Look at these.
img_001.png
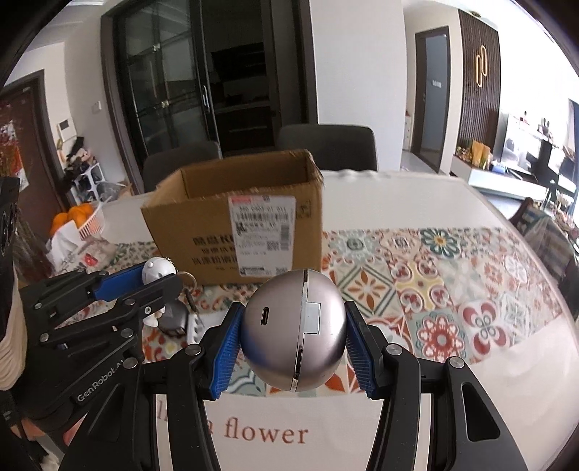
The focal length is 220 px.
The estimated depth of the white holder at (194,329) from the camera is 26.7 cm.
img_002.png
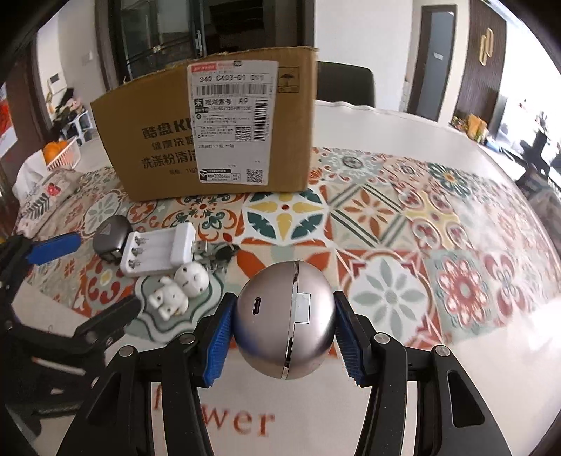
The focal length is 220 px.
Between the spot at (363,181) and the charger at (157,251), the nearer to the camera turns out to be the charger at (157,251).
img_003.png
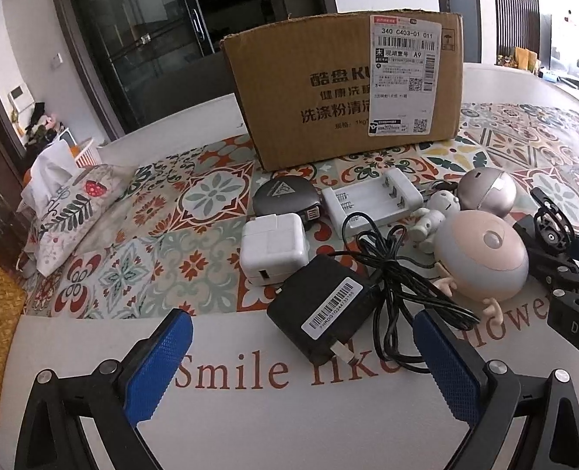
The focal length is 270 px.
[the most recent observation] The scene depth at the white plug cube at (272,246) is 18.0 cm.
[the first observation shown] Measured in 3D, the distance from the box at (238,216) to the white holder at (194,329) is 16.3 cm.
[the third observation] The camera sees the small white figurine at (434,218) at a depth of 17.1 cm.
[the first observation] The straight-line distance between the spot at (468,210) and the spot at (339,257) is 42.8 cm.
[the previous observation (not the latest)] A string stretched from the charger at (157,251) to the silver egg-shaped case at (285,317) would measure 15.6 cm.
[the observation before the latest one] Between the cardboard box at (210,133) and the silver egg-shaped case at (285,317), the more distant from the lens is the cardboard box.
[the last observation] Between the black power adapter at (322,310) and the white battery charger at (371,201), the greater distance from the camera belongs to the white battery charger.
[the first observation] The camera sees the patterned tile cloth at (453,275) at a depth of 31.4 cm.
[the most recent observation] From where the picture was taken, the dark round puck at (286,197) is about 21.6 cm away.
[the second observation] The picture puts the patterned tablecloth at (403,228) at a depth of 20.9 cm.
